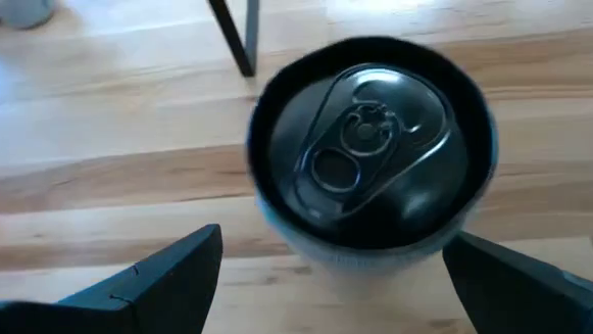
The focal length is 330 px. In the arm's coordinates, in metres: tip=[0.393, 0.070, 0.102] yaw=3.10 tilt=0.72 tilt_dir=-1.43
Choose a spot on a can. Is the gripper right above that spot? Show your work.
Can: pixel (369, 153)
Spot straight below the gripper: (341, 239)
Gap right in the picture ≈ 0.010 m
Gap up in the picture ≈ 0.021 m
Picture right, in the arm's axes = (cos(yaw), sin(yaw)) = (cos(3.10), sin(3.10)) = (-0.999, 0.042)
Picture up, in the arm's axes = (-sin(yaw), cos(yaw)) = (-0.042, -0.999)
Move = gap right × picture right + gap up × picture up = 0.010 × (-0.999, 0.042) + 0.021 × (-0.042, -0.999) = (-0.011, -0.021) m
New position = tip + move = (0.393, 0.070) + (-0.011, -0.021) = (0.382, 0.049) m
Length of the move = √((-0.011)² + (-0.021)²) = 0.024 m
Lined up (within 0.02 m)? 0.024 ≥ 0.02, so no
